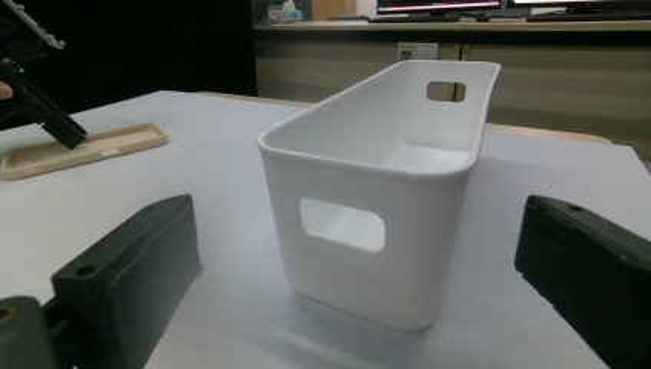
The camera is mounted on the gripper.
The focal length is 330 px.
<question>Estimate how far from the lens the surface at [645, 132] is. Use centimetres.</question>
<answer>121.6</answer>
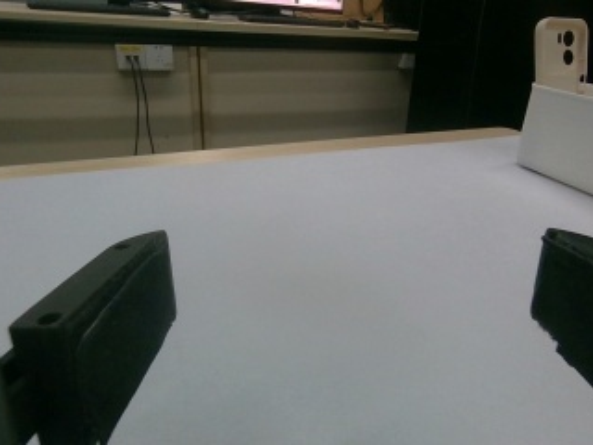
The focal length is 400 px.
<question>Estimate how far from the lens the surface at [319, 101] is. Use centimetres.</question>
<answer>167.7</answer>
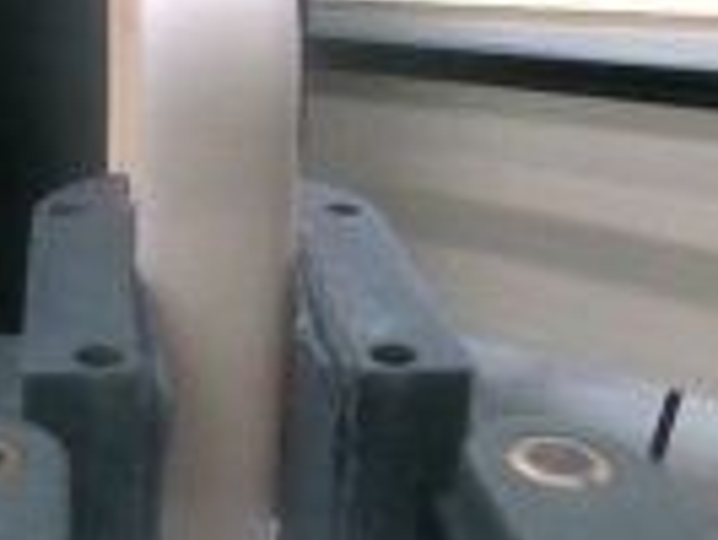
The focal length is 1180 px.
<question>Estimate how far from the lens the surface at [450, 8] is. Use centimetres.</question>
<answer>157.4</answer>
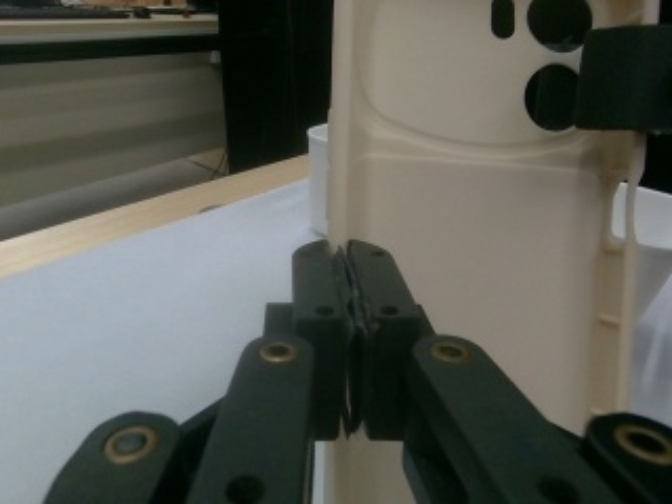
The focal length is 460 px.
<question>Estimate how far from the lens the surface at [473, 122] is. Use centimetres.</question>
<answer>16.0</answer>
